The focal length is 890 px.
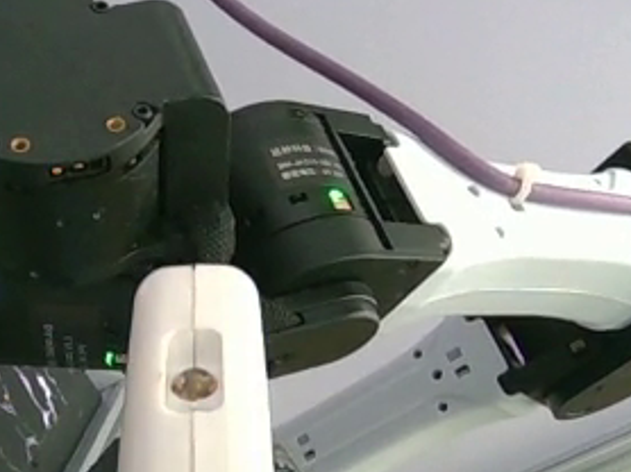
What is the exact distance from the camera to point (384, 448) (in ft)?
1.656

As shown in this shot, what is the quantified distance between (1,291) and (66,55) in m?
0.080

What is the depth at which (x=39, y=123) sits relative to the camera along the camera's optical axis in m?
0.197

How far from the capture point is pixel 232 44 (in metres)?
0.821

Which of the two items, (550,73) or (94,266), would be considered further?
(550,73)

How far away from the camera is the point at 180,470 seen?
0.089 meters

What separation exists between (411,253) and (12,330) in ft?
0.420

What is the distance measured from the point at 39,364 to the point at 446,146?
172 mm

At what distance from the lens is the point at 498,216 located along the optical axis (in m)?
0.342

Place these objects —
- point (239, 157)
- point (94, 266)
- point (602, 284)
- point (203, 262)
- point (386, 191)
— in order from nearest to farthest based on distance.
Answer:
1. point (94, 266)
2. point (203, 262)
3. point (239, 157)
4. point (386, 191)
5. point (602, 284)

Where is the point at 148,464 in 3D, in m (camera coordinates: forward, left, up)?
(0.090, 0.017, -0.024)

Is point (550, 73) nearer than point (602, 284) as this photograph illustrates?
No

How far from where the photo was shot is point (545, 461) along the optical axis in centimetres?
93.2

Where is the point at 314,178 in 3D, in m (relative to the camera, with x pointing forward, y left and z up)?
(0.286, 0.001, 0.018)

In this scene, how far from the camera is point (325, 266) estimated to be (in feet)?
0.883

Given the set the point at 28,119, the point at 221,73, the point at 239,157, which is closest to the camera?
the point at 28,119

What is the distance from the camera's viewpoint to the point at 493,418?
0.495 meters

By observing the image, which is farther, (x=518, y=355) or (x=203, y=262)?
(x=518, y=355)

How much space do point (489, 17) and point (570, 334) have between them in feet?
1.439

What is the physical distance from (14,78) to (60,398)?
577mm

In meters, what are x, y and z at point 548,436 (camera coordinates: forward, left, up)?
(0.927, -0.238, -0.208)

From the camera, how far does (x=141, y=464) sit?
9.0 centimetres

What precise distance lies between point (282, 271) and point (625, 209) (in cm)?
19.2
